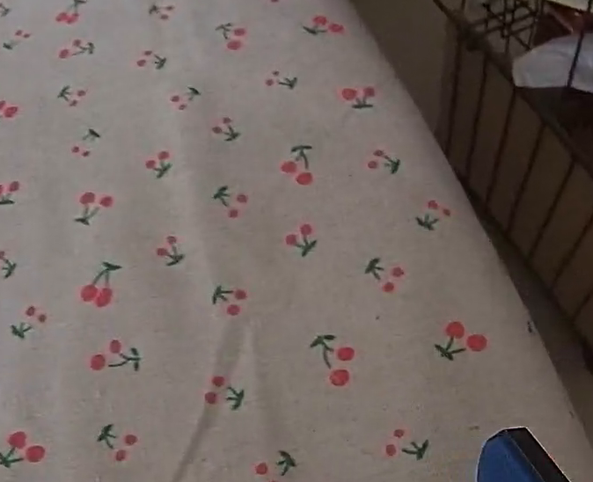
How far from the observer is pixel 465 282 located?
0.720 ft

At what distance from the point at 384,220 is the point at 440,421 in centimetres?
7.6

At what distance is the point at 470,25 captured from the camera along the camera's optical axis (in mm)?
419

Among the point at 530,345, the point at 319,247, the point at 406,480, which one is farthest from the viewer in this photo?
the point at 319,247

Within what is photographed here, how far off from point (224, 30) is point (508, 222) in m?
0.306

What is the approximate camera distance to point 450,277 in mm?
221

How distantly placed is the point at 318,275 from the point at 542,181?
260 millimetres

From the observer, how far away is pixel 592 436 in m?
0.497

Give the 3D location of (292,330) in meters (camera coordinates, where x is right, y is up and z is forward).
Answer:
(-0.001, -0.030, 0.217)

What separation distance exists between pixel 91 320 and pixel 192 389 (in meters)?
0.046

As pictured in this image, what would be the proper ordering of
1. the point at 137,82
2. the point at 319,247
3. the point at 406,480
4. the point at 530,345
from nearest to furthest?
the point at 406,480, the point at 530,345, the point at 319,247, the point at 137,82

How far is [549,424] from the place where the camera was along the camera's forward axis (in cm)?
19.6

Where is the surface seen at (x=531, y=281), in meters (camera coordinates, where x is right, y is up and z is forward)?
(0.205, -0.035, 0.536)

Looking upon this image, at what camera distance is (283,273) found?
0.746 ft

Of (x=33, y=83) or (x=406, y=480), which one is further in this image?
(x=33, y=83)

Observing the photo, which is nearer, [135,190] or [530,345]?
[530,345]

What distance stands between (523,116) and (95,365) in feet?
1.042

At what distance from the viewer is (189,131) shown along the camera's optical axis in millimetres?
260

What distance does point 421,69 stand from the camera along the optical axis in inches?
25.93

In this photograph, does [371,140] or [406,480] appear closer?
[406,480]

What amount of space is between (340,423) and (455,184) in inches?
4.10

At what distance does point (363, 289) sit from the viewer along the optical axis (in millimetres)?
221

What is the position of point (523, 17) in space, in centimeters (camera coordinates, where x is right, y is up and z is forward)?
(15.1, 14.4, 38.7)
